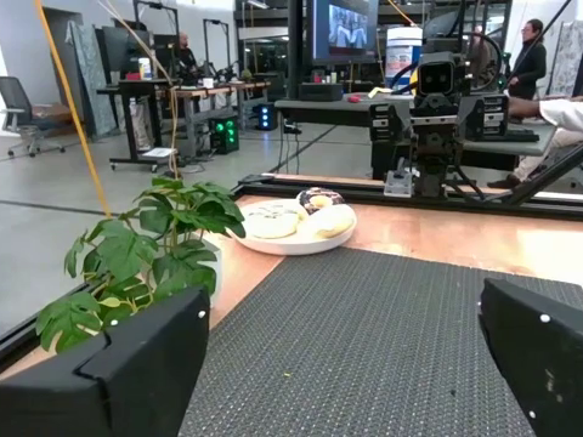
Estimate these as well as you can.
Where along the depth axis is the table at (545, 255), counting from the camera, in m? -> 0.530 m.
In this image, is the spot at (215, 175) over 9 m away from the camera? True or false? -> False.
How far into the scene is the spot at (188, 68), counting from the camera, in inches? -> 177.0 in.
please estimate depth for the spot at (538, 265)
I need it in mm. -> 504 mm.
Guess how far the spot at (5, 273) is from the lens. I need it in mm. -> 2288 mm.
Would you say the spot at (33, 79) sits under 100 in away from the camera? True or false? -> False.
